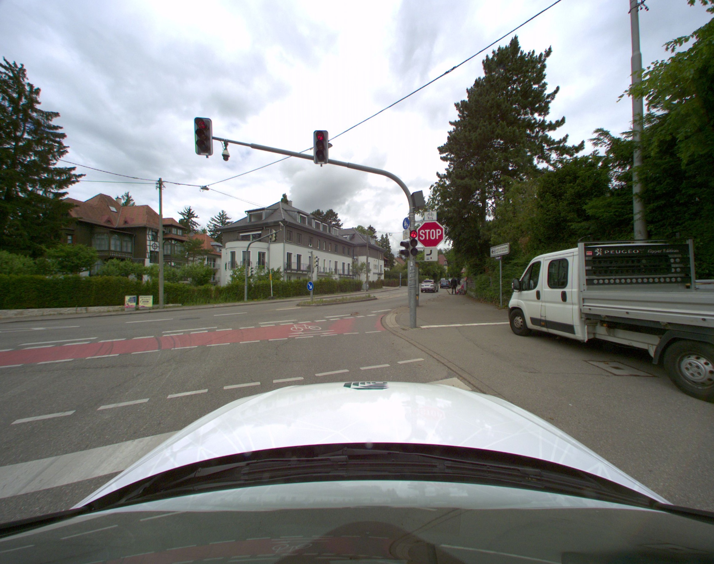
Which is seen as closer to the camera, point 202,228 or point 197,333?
point 197,333

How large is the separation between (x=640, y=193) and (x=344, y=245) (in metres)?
46.1

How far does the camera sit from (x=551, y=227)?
961 cm

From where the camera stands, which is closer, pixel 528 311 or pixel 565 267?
pixel 565 267

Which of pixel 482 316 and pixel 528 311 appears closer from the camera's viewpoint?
pixel 528 311

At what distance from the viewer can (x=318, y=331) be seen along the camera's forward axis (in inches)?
326

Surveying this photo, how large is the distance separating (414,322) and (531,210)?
327 inches

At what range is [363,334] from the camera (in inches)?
312

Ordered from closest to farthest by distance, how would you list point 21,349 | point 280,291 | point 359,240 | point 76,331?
point 21,349
point 76,331
point 280,291
point 359,240

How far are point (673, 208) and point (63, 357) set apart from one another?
1392cm

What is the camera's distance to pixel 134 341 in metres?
7.22

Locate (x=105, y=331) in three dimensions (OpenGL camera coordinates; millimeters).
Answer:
(-8829, -1746, -9211)

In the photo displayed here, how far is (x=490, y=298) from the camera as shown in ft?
51.9

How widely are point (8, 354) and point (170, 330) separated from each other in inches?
130

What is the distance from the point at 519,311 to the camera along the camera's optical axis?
730 centimetres

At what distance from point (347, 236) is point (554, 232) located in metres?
54.1

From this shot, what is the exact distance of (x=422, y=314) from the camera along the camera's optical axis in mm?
12011

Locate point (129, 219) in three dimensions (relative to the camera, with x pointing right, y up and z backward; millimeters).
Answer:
(-37224, 9646, -42813)

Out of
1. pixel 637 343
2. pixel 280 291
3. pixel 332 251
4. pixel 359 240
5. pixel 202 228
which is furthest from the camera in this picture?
pixel 202 228

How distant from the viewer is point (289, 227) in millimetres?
36948

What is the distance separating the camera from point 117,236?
40.1 meters

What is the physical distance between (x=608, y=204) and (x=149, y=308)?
26611 millimetres

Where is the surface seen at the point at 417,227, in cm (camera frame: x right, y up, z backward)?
(192, 181, -930)
